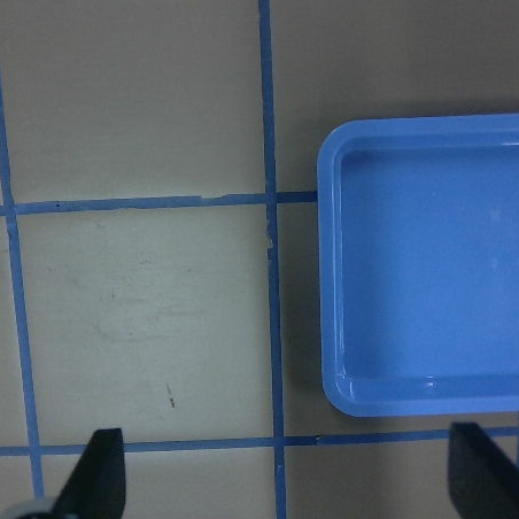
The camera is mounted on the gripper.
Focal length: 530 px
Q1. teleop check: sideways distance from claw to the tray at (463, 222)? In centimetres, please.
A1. I'd say 19.3 cm right.

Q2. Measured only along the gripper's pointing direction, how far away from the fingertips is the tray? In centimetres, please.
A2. 33.6 cm.

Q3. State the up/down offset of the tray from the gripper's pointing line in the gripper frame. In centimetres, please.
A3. 4.5 cm up in the tool frame.

